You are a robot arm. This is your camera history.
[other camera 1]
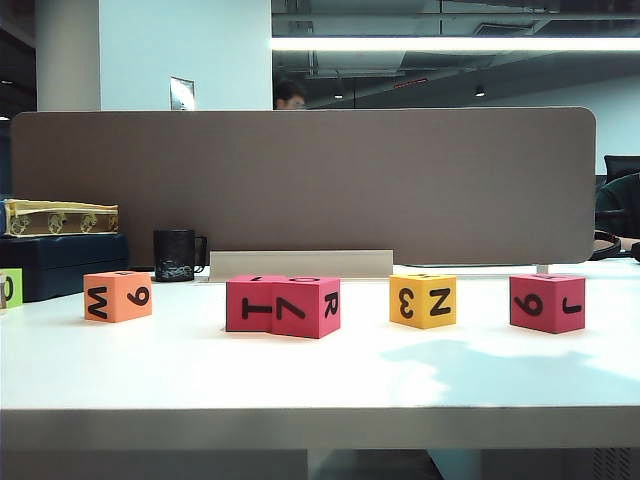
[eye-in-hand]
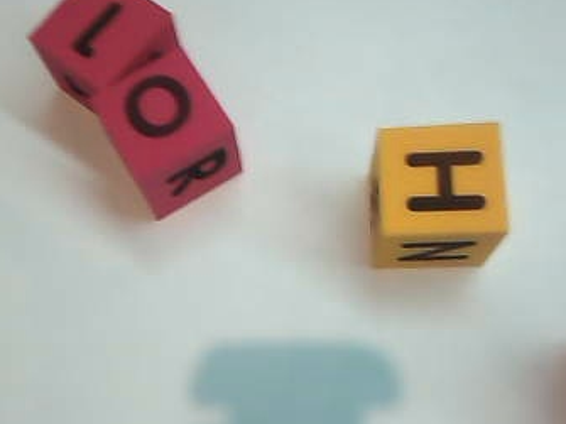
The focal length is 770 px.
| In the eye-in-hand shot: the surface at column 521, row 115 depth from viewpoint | 39 cm |
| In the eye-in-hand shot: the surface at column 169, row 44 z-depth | 37 cm |
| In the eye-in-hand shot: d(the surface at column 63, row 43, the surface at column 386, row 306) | 20 cm |
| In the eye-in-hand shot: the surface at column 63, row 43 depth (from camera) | 36 cm |
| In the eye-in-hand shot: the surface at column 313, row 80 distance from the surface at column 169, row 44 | 8 cm |
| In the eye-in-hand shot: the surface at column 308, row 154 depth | 39 cm |
